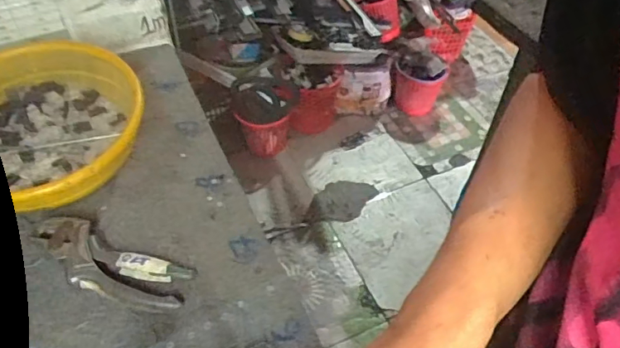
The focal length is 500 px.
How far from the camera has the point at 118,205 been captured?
0.566 meters

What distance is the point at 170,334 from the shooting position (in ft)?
1.540

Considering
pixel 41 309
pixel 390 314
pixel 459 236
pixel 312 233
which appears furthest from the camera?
pixel 312 233

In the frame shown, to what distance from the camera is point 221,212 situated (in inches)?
22.39

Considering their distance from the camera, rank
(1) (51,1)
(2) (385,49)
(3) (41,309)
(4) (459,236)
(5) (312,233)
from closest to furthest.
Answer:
(4) (459,236) < (3) (41,309) < (1) (51,1) < (5) (312,233) < (2) (385,49)

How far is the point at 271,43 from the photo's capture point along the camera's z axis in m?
1.913

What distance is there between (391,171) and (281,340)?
1374 mm

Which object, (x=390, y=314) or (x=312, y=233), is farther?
(x=312, y=233)

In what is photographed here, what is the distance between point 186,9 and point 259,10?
0.400 metres

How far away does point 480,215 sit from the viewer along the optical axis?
0.305 metres

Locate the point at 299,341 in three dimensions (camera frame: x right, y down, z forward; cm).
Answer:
(-1.0, 15.7, 46.8)

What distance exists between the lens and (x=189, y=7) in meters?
1.549

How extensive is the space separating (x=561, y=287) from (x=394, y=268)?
1.266 meters

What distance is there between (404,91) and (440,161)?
0.957ft

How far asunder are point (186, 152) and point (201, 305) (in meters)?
0.210

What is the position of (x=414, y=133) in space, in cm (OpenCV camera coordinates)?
(40.0, -15.3, 191.6)

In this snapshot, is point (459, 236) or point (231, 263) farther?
point (231, 263)

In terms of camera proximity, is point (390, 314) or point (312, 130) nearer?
point (390, 314)

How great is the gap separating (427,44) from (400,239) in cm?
82.7

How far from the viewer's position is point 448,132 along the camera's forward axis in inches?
75.63

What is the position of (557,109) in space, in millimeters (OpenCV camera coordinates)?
(162, -42, 328)

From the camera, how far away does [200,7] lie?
1561 mm

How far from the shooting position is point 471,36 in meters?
2.218
